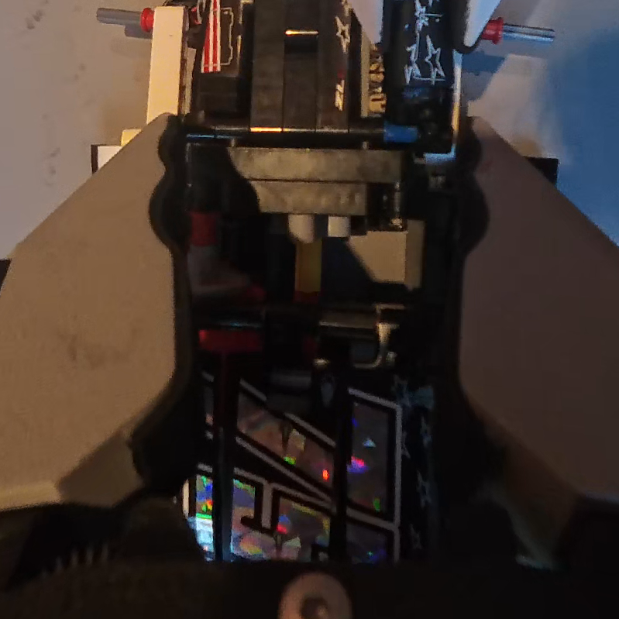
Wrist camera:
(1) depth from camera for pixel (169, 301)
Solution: 8.6 cm.
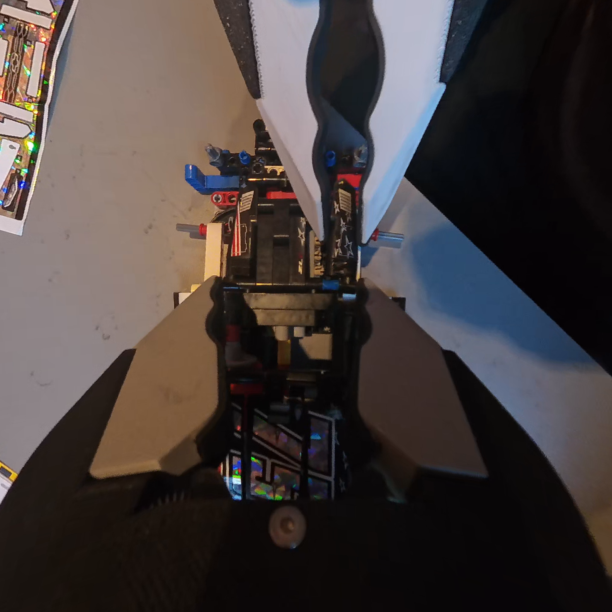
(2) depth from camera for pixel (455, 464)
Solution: 6.4 cm.
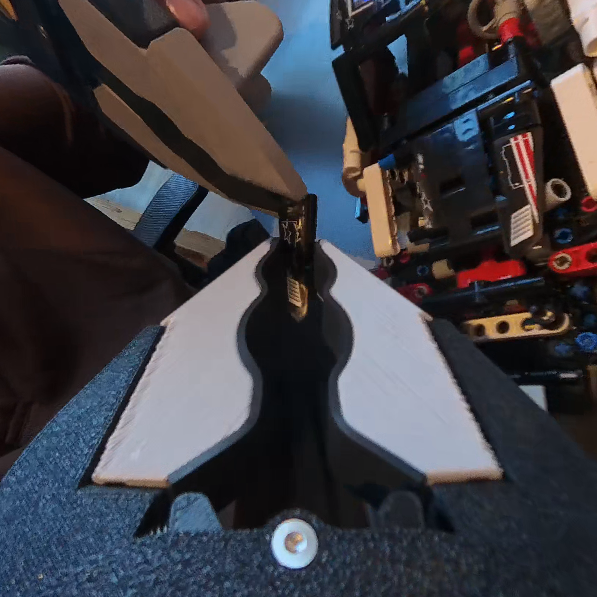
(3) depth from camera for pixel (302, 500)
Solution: 32.4 cm.
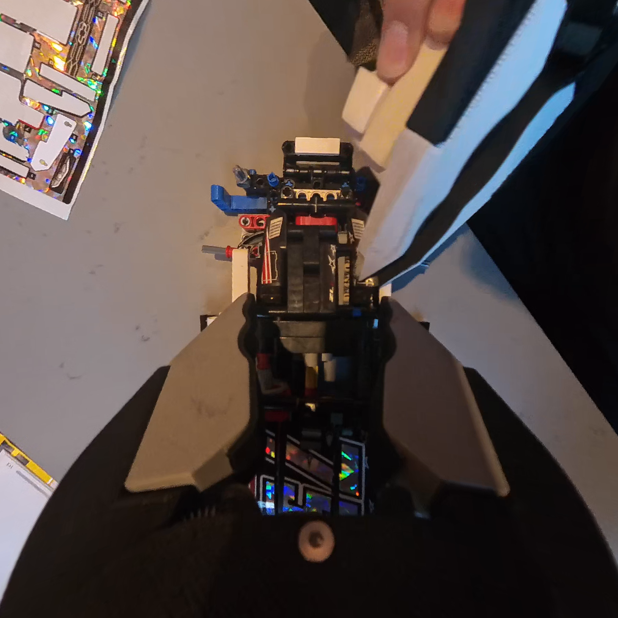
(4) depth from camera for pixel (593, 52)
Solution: 10.4 cm.
